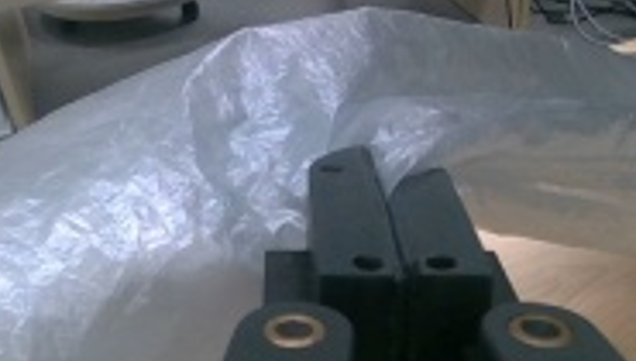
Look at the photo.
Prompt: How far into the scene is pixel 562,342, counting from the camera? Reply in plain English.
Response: The camera sees pixel 562,342 at a depth of 7.1 centimeters.

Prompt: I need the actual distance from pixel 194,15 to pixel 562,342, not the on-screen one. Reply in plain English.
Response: The Euclidean distance from pixel 194,15 to pixel 562,342 measures 201.9 centimeters.

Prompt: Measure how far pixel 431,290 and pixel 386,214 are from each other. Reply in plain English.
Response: Pixel 431,290 and pixel 386,214 are 1.7 centimeters apart.

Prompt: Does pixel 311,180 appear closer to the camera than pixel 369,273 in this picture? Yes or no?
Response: no

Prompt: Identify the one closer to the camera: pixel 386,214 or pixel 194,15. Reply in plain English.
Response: In the depth comparison of pixel 386,214 and pixel 194,15, the closer one is pixel 386,214.

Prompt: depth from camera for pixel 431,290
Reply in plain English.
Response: The range from the camera to pixel 431,290 is 8.1 centimeters.

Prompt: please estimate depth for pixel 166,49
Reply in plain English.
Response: The camera is separated from pixel 166,49 by 186.7 centimeters.

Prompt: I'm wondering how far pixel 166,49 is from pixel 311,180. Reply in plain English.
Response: The direct distance between pixel 311,180 and pixel 166,49 works out to 183.2 centimeters.

